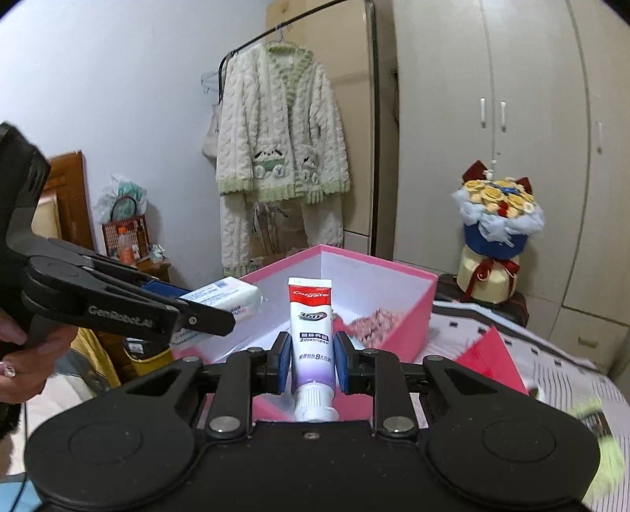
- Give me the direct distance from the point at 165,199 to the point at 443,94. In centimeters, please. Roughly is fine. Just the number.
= 133
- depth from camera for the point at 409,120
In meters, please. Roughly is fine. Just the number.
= 0.93
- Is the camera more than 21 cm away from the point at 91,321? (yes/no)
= no
